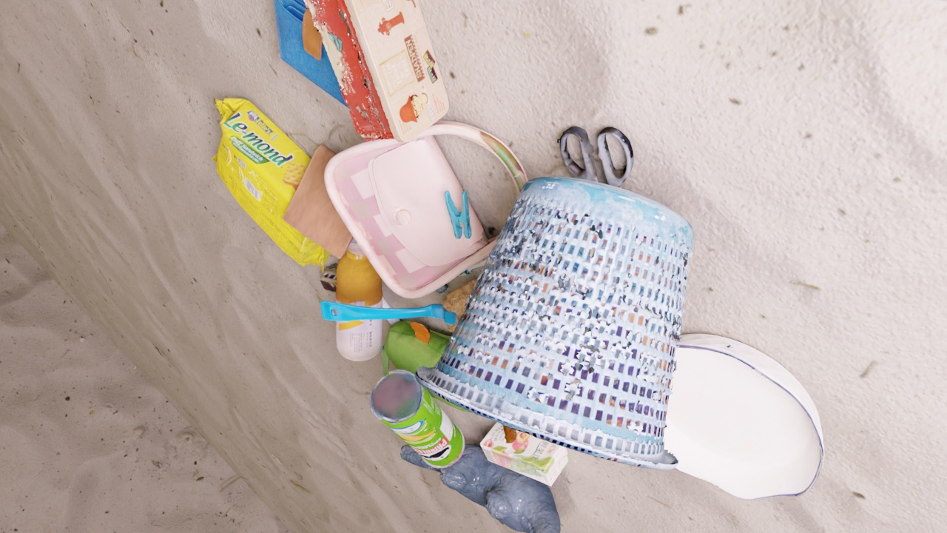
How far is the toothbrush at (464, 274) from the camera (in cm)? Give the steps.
Edge pixels: (437, 293), (486, 260)
Real size across the line of sight ≈ 7.4 cm
Size in the image = √((486 − 437)² + (293 − 260)²) = 59 px
Focal length ≈ 680 px
Depth = focal length × real size ÷ size in the image = 680 × 7.4 ÷ 59 = 85.3 cm
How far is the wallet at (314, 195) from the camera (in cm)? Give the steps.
Edge pixels: (334, 152), (296, 230)
Real size across the line of sight ≈ 11.2 cm
Size in the image = √((334 − 296)² + (230 − 152)²) = 87 px
Depth = focal length × real size ÷ size in the image = 680 × 11.2 ÷ 87 = 87.5 cm
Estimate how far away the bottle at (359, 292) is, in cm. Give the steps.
Edge pixels: (353, 239), (352, 361)
Real size across the line of sight ≈ 17.7 cm
Size in the image = √((353 − 352)² + (361 − 239)²) = 122 px
Depth = focal length × real size ÷ size in the image = 680 × 17.7 ÷ 122 = 98.7 cm
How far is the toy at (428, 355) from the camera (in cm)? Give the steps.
Edge pixels: (382, 351), (517, 431)
Real size across the line of sight ≈ 21.9 cm
Size in the image = √((517 − 382)² + (431 − 351)²) = 157 px
Depth = focal length × real size ÷ size in the image = 680 × 21.9 ÷ 157 = 94.9 cm
